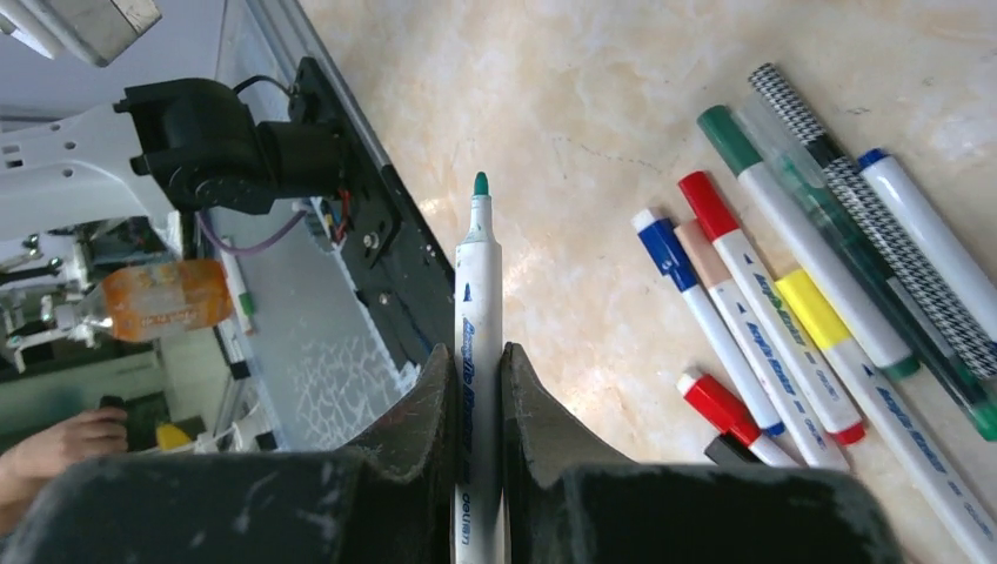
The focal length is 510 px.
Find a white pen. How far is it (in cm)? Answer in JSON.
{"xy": [479, 534], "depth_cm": 11.2}
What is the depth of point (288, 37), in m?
0.49
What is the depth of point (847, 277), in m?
0.18
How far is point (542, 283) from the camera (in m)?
0.30
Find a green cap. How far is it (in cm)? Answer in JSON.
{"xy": [724, 135], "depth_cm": 20.3}
